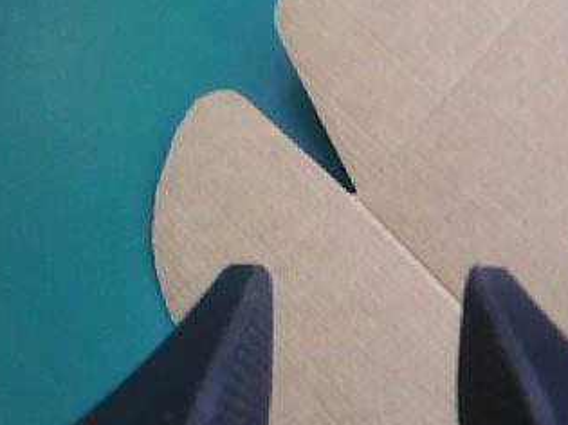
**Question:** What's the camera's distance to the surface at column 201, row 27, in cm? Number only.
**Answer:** 46.9

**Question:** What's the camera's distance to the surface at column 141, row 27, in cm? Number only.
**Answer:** 47.2

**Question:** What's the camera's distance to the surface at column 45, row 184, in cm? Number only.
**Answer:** 44.4

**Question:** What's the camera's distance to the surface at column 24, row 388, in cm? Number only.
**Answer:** 40.7

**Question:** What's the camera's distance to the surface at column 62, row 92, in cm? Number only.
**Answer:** 46.2

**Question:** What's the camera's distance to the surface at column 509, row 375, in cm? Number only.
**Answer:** 9.2

